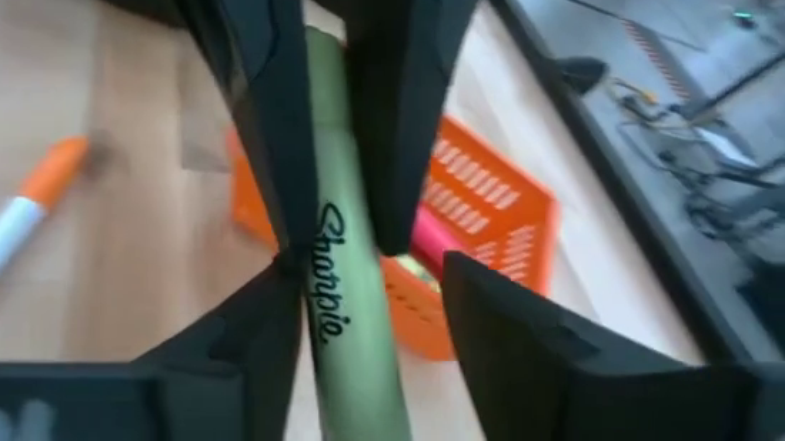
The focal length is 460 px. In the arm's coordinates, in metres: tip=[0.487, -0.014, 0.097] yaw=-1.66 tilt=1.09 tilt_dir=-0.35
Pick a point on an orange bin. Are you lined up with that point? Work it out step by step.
Orange bin: at (494, 207)
Where the gripper would land, going straight down: (374, 264)
Error right in the picture ~ 0.128 m
Error up in the picture ~ 0.104 m
Picture right, in the arm's axes = (cos(yaw), sin(yaw)) = (cos(-1.66), sin(-1.66)) = (-0.089, -0.996)
Picture up, in the arm's axes = (-sin(yaw), cos(yaw)) = (0.996, -0.089)
Move = error right * picture right + error up * picture up = 0.128 * (-0.089, -0.996) + 0.104 * (0.996, -0.089) = (0.092, -0.137) m
New position = tip + move = (0.487, -0.014) + (0.092, -0.137) = (0.579, -0.151) m
Length of the move = sqrt(0.092**2 + (-0.137)**2) = 0.165 m
Lined up (within 0.02 m)? 0.165 >= 0.02, so no
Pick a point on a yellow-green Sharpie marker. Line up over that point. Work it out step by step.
Yellow-green Sharpie marker: at (354, 356)
Where the gripper would land, going straight down: (374, 264)
Error right in the picture ~ -0.011 m
Error up in the picture ~ -0.025 m
Picture right, in the arm's axes = (cos(yaw), sin(yaw)) = (cos(-1.66), sin(-1.66)) = (-0.089, -0.996)
Picture up, in the arm's axes = (-sin(yaw), cos(yaw)) = (0.996, -0.089)
Move = error right * picture right + error up * picture up = -0.011 * (-0.089, -0.996) + (-0.025) * (0.996, -0.089) = (-0.024, 0.013) m
New position = tip + move = (0.487, -0.014) + (-0.024, 0.013) = (0.463, -0.001) m
Length of the move = sqrt((-0.024)**2 + 0.013**2) = 0.027 m
Already lined up (within 0.02 m)? 0.027 >= 0.02, so no
